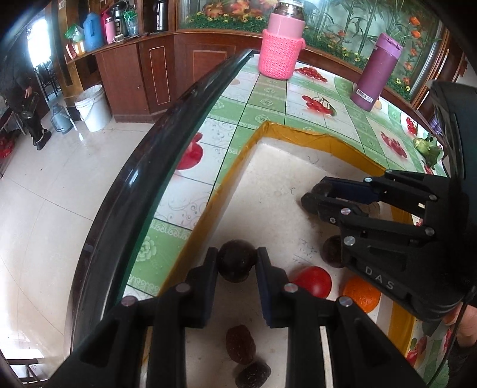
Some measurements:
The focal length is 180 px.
The pink knitted bottle @ x=282, y=51 and the red fruit @ x=313, y=281 differ in depth, and the closer of them is the red fruit.
Of the green fruit-print tablecloth @ x=268, y=98 and the dark round fruit @ x=237, y=263, the camera is farther from the green fruit-print tablecloth.
distance from the pink knitted bottle @ x=282, y=51 to the dark round fruit @ x=237, y=263 is roughly 14 inches
The segment joining the green fruit-print tablecloth @ x=268, y=98 and the red fruit @ x=313, y=281 has a length of 10 inches.
